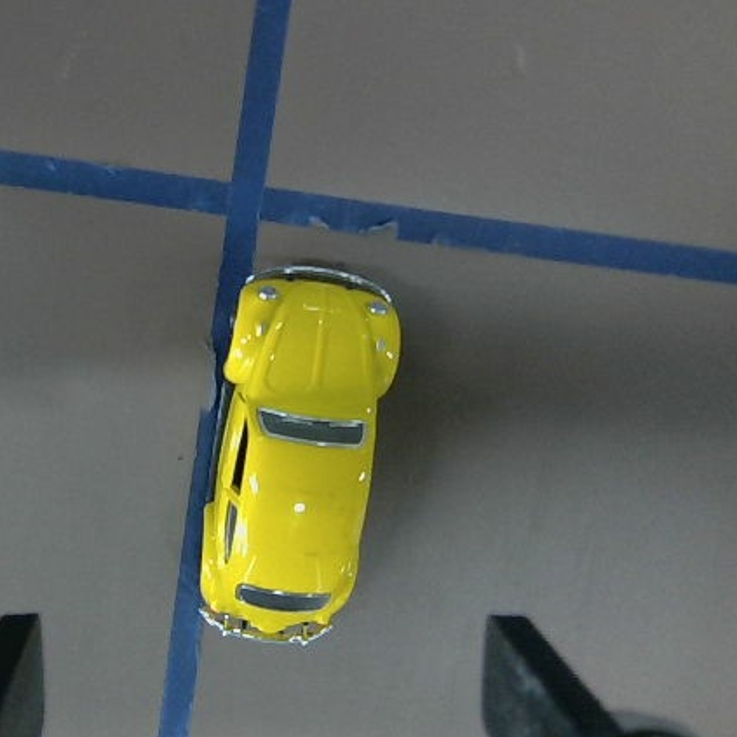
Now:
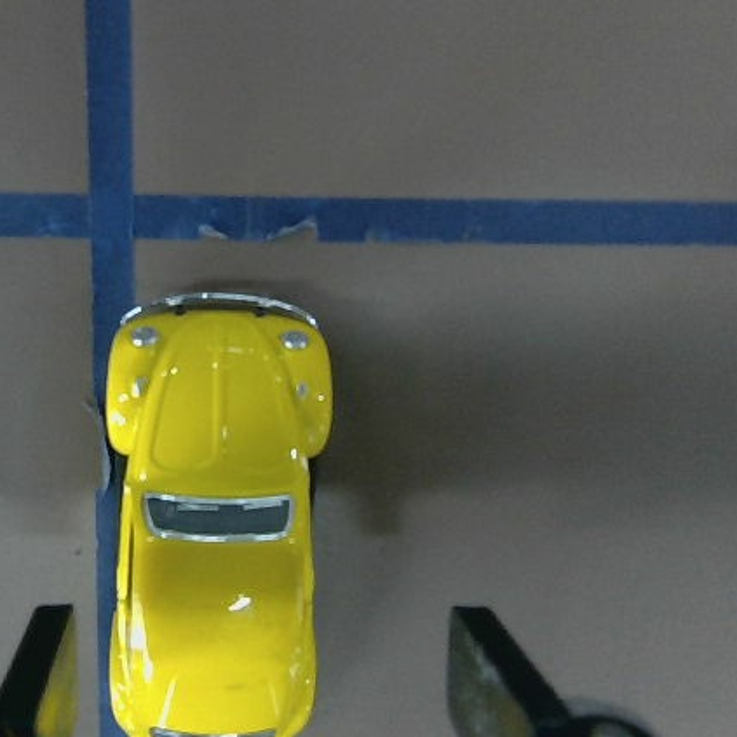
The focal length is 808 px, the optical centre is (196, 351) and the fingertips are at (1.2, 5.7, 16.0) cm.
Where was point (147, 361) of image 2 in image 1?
[268, 311]
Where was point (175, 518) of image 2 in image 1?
[280, 426]
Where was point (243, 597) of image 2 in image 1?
[324, 487]
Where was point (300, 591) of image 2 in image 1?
[365, 489]
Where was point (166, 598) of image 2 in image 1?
[268, 482]
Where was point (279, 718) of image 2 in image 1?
[335, 587]
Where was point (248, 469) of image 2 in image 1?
[336, 398]
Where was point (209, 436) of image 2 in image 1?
[310, 371]
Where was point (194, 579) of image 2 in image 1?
[290, 470]
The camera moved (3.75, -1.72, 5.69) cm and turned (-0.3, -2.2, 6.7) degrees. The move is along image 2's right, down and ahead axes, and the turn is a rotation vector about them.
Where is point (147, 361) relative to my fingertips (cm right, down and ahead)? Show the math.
Same point in image 1: (268, 311)
Lens distortion: small
Without the rotation = (268, 311) rotated by (0.3, 2.2, -6.7) degrees = (294, 297)
Disparity in x = 294 - 147 = 147 px
Pixels from centre = 294 - 196 = 98 px
Depth = (focal length * move right - pixels from centre * move ahead) / disparity = (808 * 3.75 - 98 * 5.69) / 147 = (3030 - 557.62) / 147 = 2472.38 / 147 = 16.8 cm
Right of the camera = (x - centre x) * depth / focal length = (147 - 196) * 16.8 / 808 = -1.0 cm
Down from the camera = (y - centre y) * depth / focal length = (361 - 351) * 16.8 / 808 = 0.2 cm
From the fingertips = (right, down, depth) - fingertips = (-1.0, 0.2, 16.8) - (1.2, 5.7, 16.0) = (-2.2, -5.5, 0.8) cm
Between the fingers? no
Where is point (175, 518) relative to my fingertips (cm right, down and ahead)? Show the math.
Same point in image 1: (280, 426)
Lens distortion: small
Without the rotation = (280, 426) rotated by (0.3, 2.2, -6.7) degrees = (319, 410)
Disparity in x = 319 - 175 = 144 px
Pixels from centre = 319 - 196 = 123 px
Depth = (focal length * move right - pixels from centre * move ahead) / disparity = (808 * 3.75 - 123 * 5.69) / 144 = (3030 - 699.87) / 144 = 2330.13 / 144 = 16.2 cm
Right of the camera = (x - centre x) * depth / focal length = (175 - 196) * 16.2 / 808 = -0.4 cm
Down from the camera = (y - centre y) * depth / focal length = (518 - 351) * 16.2 / 808 = 3.3 cm
From the fingertips = (right, down, depth) - fingertips = (-0.4, 3.3, 16.2) - (1.2, 5.7, 16.0) = (-1.6, -2.4, 0.2) cm
Between the fingers? no
